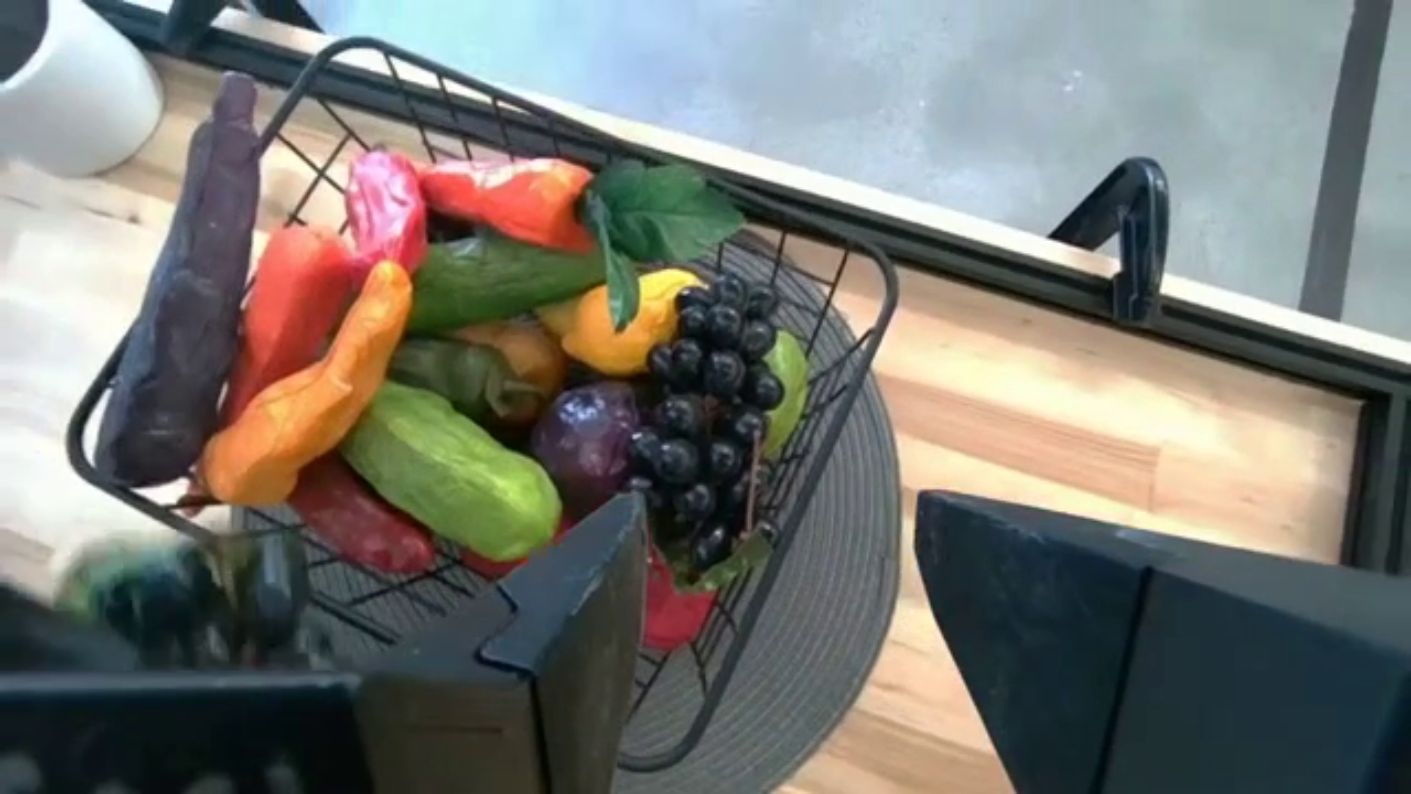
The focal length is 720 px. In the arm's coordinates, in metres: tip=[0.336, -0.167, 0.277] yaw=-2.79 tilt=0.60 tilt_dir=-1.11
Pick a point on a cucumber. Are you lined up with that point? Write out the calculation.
Cucumber: pixel (488, 276)
Spot straight below the gripper: (781, 560)
Gap right in the image ~ -0.137 m
Gap up in the image ~ 0.130 m
Image right, in the arm's axes = (cos(yaw), sin(yaw)) = (cos(-2.79), sin(-2.79)) = (-0.939, -0.344)
Image up, in the arm's axes = (-sin(yaw), cos(yaw)) = (0.344, -0.939)
Move = gap right * image right + gap up * image up = -0.137 * (-0.939, -0.344) + 0.130 * (0.344, -0.939) = (0.173, -0.075) m
Target = tip + move = (0.336, -0.167) + (0.173, -0.075) = (0.509, -0.242) m
Distance to move = sqrt(0.173**2 + (-0.075)**2) = 0.189 m
Lined up (within 0.02 m)? 0.189 >= 0.02, so no
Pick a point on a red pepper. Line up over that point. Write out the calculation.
Red pepper: pixel (516, 197)
Spot straight below the gripper: (781, 560)
Gap right in the image ~ -0.113 m
Gap up in the image ~ 0.153 m
Image right, in the arm's axes = (cos(yaw), sin(yaw)) = (cos(-2.79), sin(-2.79)) = (-0.939, -0.344)
Image up, in the arm's axes = (-sin(yaw), cos(yaw)) = (0.344, -0.939)
Move = gap right * image right + gap up * image up = -0.113 * (-0.939, -0.344) + 0.153 * (0.344, -0.939) = (0.159, -0.105) m
Target = tip + move = (0.336, -0.167) + (0.159, -0.105) = (0.495, -0.272) m
Distance to move = sqrt(0.159**2 + (-0.105)**2) = 0.191 m
Already lined up (within 0.02 m)? 0.191 >= 0.02, so no
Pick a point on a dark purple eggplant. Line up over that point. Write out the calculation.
Dark purple eggplant: pixel (173, 367)
Spot straight below the gripper: (781, 560)
Gap right in the image ~ -0.237 m
Gap up in the image ~ 0.071 m
Image right, in the arm's axes = (cos(yaw), sin(yaw)) = (cos(-2.79), sin(-2.79)) = (-0.939, -0.344)
Image up, in the arm's axes = (-sin(yaw), cos(yaw)) = (0.344, -0.939)
Move = gap right * image right + gap up * image up = -0.237 * (-0.939, -0.344) + 0.071 * (0.344, -0.939) = (0.247, 0.015) m
Target = tip + move = (0.336, -0.167) + (0.247, 0.015) = (0.583, -0.152) m
Distance to move = sqrt(0.247**2 + 0.015**2) = 0.247 m
Already lined up (within 0.02 m)? 0.247 >= 0.02, so no
